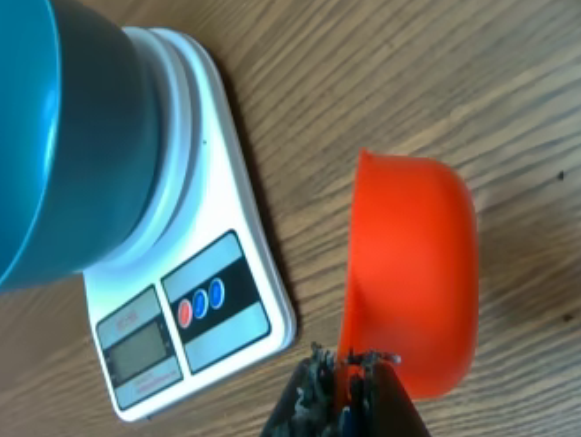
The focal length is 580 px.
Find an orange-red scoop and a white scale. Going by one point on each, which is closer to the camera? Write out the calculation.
Orange-red scoop: at (410, 315), depth ≈ 12.5 cm
White scale: at (191, 312), depth ≈ 30.3 cm
Depths: 12.5 < 30.3
Closer: orange-red scoop
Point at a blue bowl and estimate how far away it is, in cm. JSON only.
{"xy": [60, 57], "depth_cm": 24.2}
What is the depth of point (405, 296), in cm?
12.5
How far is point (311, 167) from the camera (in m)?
0.288
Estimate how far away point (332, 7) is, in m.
0.293
